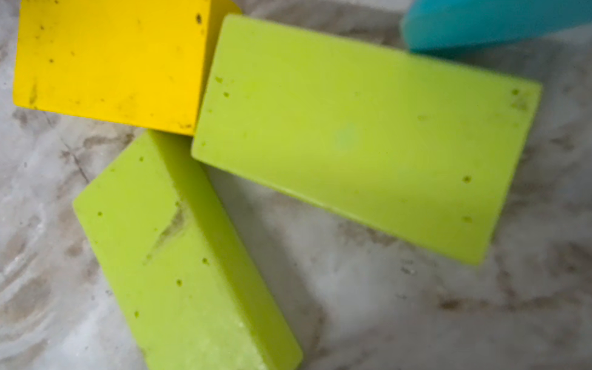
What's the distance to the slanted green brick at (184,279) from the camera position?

8.8 cm from the camera.

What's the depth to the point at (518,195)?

Looks like 8.0 cm.

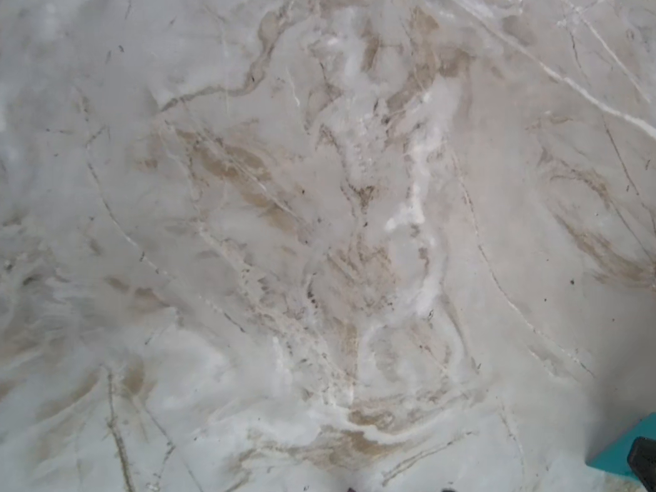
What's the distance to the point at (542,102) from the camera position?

27.4 cm from the camera.

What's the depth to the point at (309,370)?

Looks like 20.1 cm.

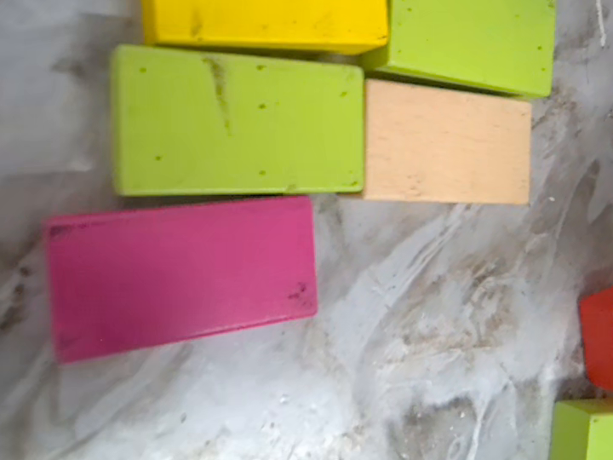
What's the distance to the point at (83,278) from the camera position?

11.9 cm from the camera.

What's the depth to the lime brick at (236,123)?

Looks like 13.0 cm.

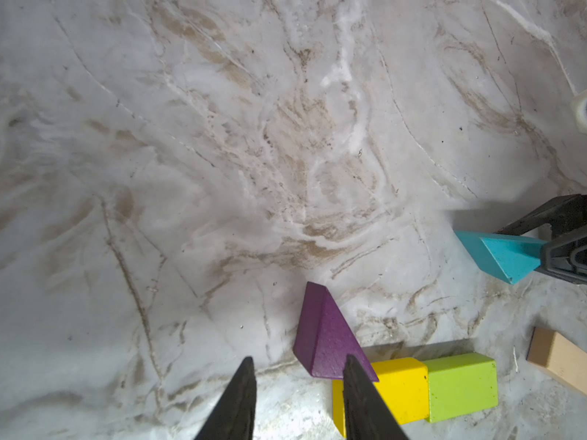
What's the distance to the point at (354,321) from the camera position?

15.8 cm from the camera.

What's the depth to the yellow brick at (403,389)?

Looks like 14.6 cm.

